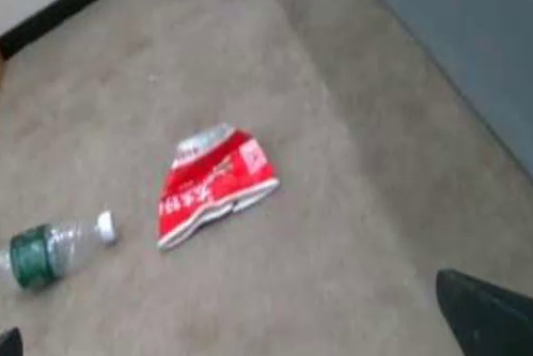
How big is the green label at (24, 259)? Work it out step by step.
Real size ≈ 5.2 cm
Opposite edges: (10, 261), (48, 256)
Size in pixels = sqrt((48 - 10)^2 + (261 - 256)^2) = 38 px
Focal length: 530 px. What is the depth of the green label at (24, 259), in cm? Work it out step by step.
Distance from the camera = focal length * real size / size in pixels = 530 * 5.2 / 38 = 72.5 cm
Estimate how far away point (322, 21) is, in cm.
84.8
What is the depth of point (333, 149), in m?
0.661
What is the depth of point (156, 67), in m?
1.001
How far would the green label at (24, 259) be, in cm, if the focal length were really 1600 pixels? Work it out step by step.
Distance from the camera = focal length * real size / size in pixels = 1600 * 5.2 / 38 = 218.9 cm
